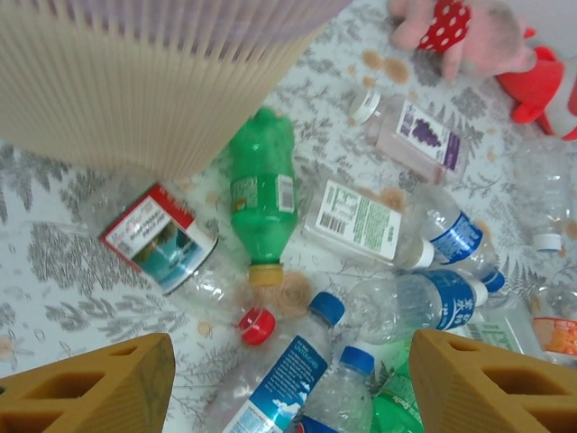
1. What's the distance between the point at <66, 269> and the red-and-teal label at <162, 239>? Round it.
10 centimeters
2. With the point at <235, 247> as zero, what's the depth of the point at <480, 81>? Round it.
22 centimeters
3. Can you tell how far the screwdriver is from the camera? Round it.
Not in frame
4. Which of the point at <290, 36> and the point at <509, 240> is the camera farther from?
The point at <509, 240>
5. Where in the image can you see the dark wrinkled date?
Not in this picture
